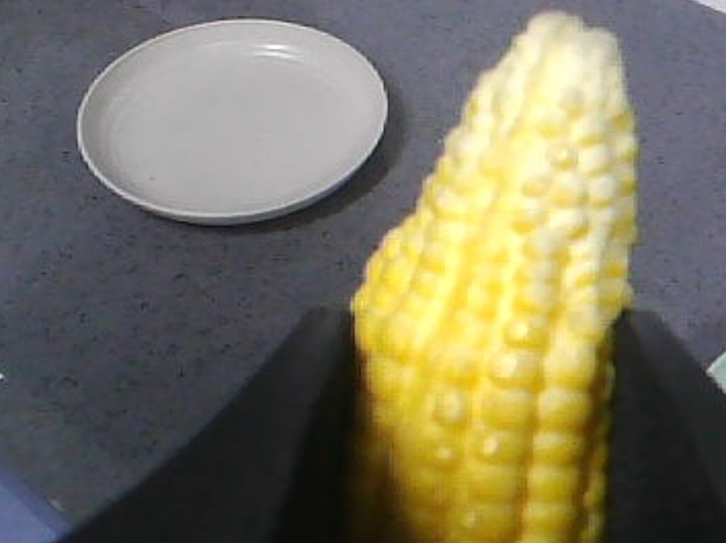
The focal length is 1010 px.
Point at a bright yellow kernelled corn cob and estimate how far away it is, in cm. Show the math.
Location: (491, 298)
Edge pixels: (358, 331), (610, 340)
Apparent span = √((610 - 358)² + (340 - 331)²) = 252 px
True span ≈ 2.7 cm
Depth = focal length · true span / apparent span = 1010 · 2.7 / 252 = 10.8 cm
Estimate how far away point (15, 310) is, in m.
0.577
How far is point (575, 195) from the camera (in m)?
0.107
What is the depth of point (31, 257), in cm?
60.6
